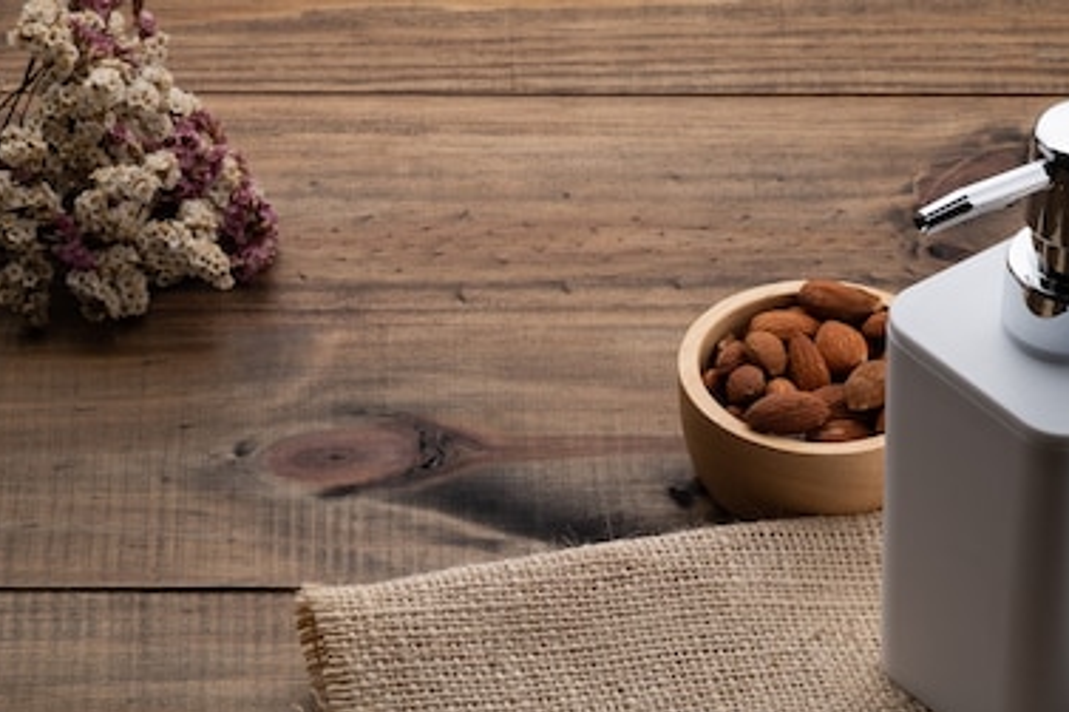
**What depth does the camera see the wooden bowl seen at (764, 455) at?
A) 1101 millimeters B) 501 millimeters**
A)

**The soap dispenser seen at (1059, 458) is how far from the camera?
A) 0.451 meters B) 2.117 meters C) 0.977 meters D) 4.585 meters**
C)

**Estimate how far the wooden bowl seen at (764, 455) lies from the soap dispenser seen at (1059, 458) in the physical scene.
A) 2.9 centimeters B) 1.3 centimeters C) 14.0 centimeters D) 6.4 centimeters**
C)

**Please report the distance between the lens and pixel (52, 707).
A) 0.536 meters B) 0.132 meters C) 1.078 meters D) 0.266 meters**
C)

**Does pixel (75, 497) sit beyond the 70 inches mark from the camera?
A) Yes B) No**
B)

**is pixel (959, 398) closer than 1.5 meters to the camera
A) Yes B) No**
A)

